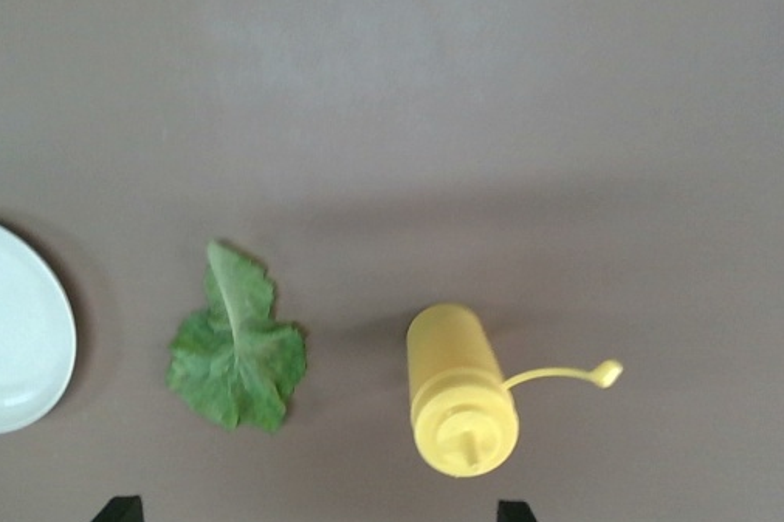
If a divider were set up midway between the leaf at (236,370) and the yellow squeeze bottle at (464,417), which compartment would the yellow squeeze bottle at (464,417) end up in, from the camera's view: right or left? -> right
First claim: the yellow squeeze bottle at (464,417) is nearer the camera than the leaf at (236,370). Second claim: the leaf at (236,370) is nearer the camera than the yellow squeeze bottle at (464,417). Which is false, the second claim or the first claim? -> the second claim
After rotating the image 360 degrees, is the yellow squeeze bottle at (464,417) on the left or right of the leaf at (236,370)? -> right
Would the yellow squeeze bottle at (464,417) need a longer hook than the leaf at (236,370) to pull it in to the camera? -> no
